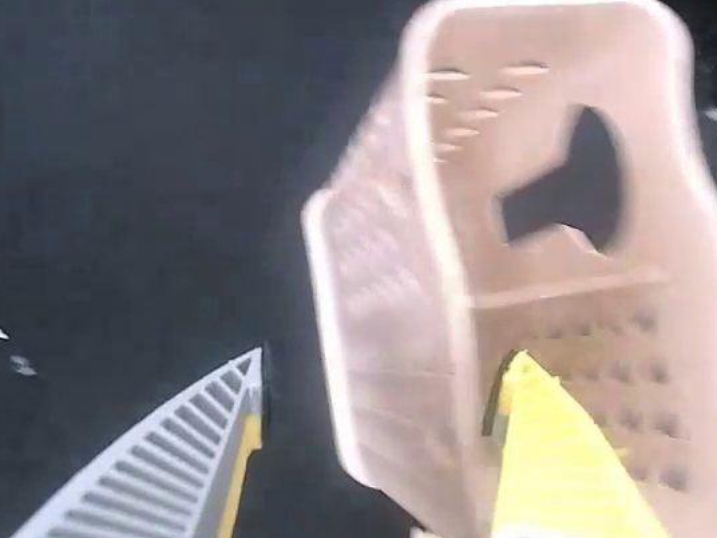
> What is the depth value of point (x=121, y=59)? In centimeters, please.
28.6 centimetres from the camera.
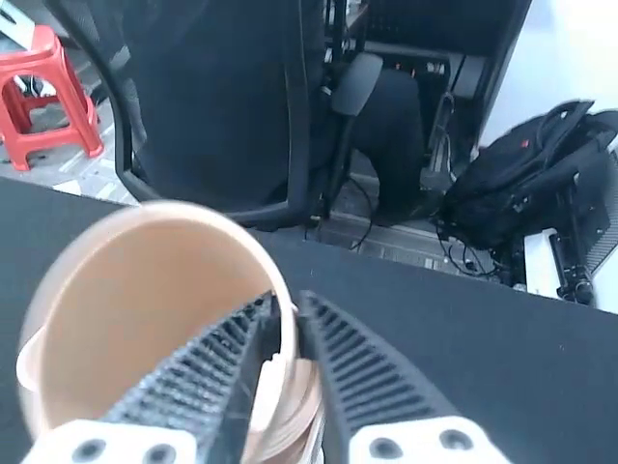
> What is the depth value of point (x=114, y=182)? In centimeters, please.
145.0 centimetres from the camera.
